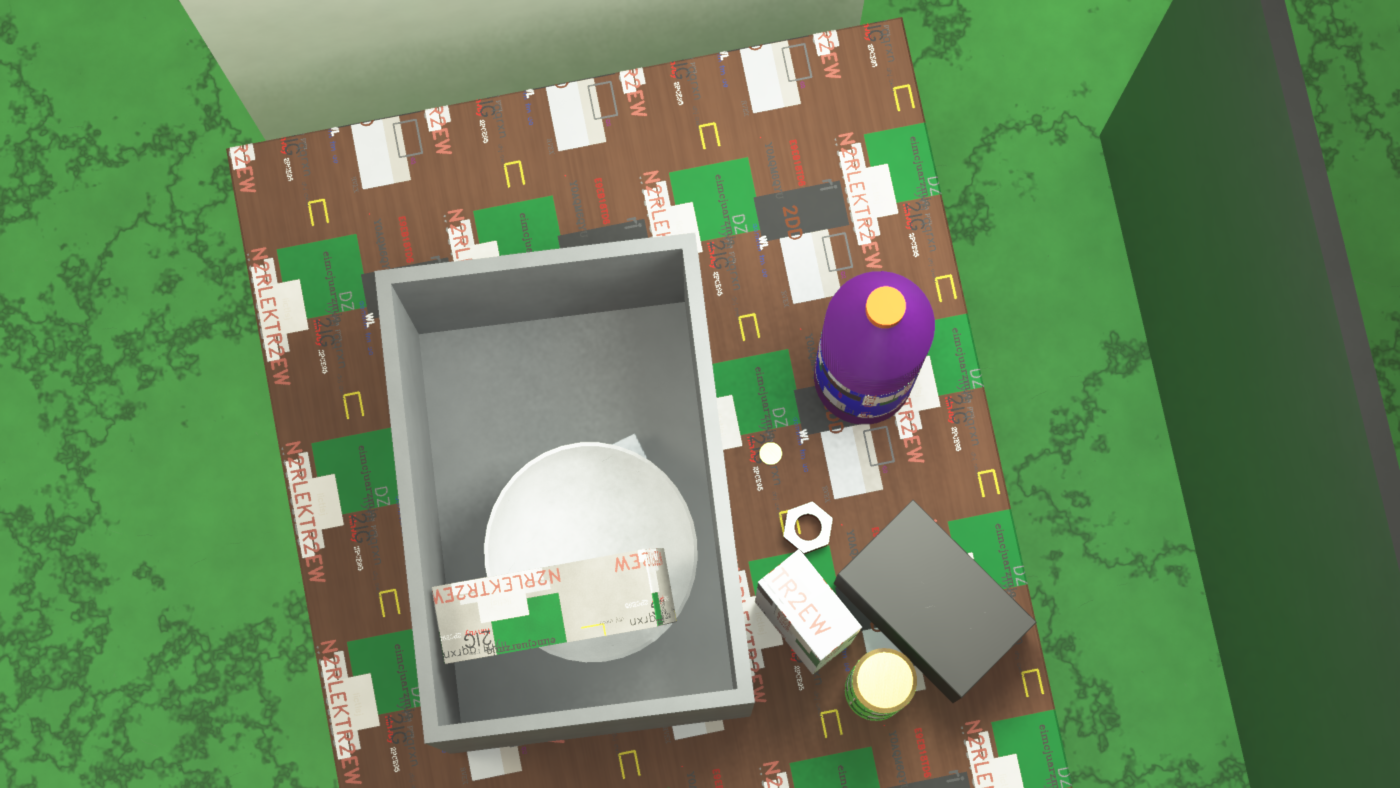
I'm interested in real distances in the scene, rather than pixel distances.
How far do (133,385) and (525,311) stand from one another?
85.7 cm

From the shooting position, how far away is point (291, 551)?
10.044 ft

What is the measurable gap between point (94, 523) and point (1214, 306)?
1253 mm

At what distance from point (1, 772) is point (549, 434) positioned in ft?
3.140

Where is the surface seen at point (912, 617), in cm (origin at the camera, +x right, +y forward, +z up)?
(17.8, 230.5, -18.7)

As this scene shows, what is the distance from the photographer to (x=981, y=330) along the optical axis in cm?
310.1

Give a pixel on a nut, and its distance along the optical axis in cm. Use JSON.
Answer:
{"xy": [815, 514], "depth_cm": 238.4}

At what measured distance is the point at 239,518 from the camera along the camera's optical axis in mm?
3068

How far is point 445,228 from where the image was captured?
8.030 feet

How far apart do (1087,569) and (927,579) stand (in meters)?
0.784

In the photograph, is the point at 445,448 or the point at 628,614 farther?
the point at 445,448

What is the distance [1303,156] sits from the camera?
2299mm

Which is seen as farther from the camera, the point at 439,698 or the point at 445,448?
the point at 445,448

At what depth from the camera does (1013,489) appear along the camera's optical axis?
3071 mm

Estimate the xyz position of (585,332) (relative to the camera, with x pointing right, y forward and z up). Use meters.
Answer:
(-0.101, 2.429, 0.054)

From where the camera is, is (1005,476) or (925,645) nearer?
(925,645)

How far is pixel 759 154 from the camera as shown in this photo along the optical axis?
8.064ft

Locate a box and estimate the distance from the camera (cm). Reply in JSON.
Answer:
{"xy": [806, 611], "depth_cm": 221.4}

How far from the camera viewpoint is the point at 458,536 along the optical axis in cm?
239.9
